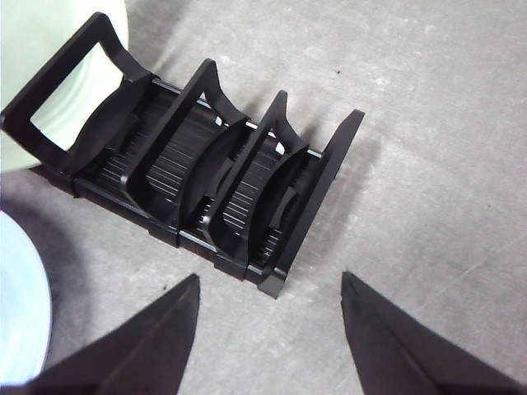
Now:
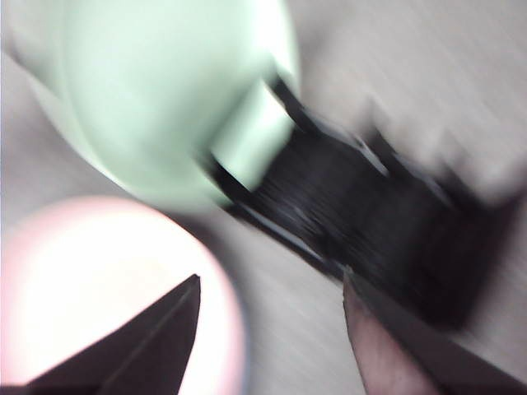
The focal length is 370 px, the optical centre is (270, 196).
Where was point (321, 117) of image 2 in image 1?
[160, 72]
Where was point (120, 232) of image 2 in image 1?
out of view
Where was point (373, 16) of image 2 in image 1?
out of view
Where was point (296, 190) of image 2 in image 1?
[128, 149]
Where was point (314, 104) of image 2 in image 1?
[152, 58]
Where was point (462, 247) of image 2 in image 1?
[296, 195]
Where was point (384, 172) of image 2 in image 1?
[224, 127]
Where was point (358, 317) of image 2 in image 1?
on the gripper
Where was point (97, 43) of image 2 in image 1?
out of view
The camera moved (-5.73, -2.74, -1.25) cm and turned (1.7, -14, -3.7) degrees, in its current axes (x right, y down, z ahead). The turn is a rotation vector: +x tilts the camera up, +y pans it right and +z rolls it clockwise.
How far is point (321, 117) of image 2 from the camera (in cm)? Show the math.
Match in image 1: (160, 72)
Lens distortion: small
Corrected for the turn = (160, 72) rotated by (-1.7, 14, 3.7) degrees = (261, 85)
Shift in x = 261 − 321 = -60 px
Pixels from centre = 261 − 270 = -9 px
Depth = (focal length × move right − pixels from centre × move ahead) ÷ shift = (370 × (-5.73) − (-9) × (-1.25)) ÷ (-60) = (-2120.1 − 11.25) ÷ (-60) = -2131.35 ÷ (-60) = 35.5 cm
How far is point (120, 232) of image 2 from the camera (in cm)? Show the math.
Match in image 1: out of view, so can't triangulate
Estimated depth ≈ 34.3 cm
